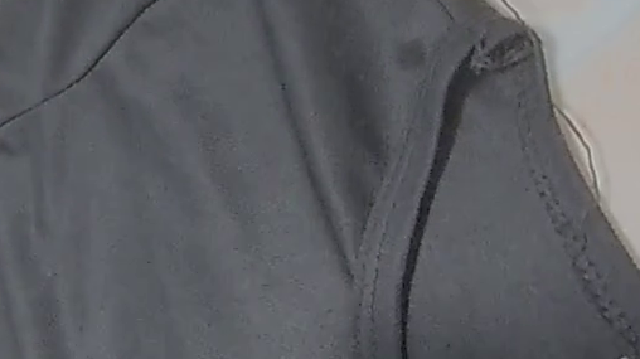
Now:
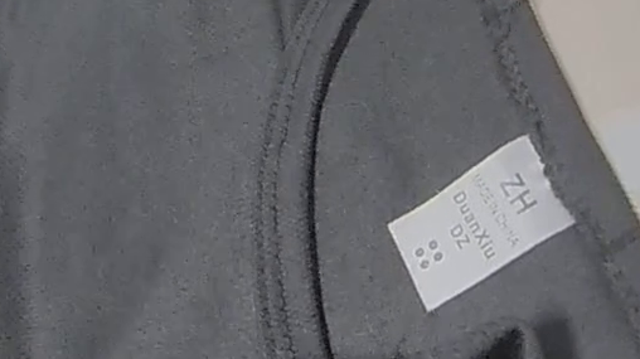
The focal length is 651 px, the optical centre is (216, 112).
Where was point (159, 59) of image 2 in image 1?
[217, 286]
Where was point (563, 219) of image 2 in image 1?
out of view
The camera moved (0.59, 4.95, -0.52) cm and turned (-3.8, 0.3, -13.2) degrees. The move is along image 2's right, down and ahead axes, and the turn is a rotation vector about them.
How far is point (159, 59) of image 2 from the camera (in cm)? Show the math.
Same point in image 1: (217, 286)
Lens distortion: small
Corrected for the turn = (217, 286) rotated by (3.8, -0.3, 13.2) degrees = (179, 236)
Parallax in y = 236 − 59 = 177 px
Pixels from centre = 236 − 112 = 124 px
Depth = (focal length × move down − pixels from centre × move ahead) / parallax = (651 × 4.95 − 124 × (-0.52)) / 177 = (3222.45 − (-64.48)) / 177 = 3286.93 / 177 = 18.6 cm
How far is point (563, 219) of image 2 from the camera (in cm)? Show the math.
Same point in image 1: out of view, so can't triangulate
Depth ≈ 10.3 cm
